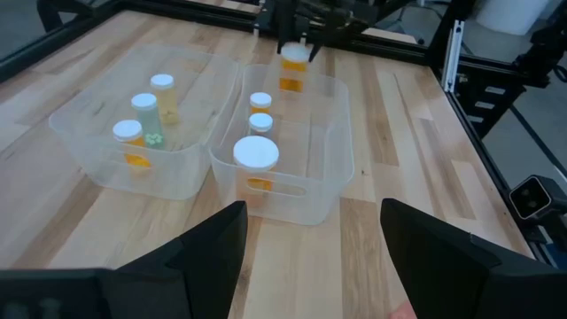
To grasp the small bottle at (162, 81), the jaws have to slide left.
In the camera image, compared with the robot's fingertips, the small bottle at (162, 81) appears higher.
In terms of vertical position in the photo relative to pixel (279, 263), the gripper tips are further up.
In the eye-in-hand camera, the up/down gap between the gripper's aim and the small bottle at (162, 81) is 1.2 inches up.
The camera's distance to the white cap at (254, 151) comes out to 11.2 inches.
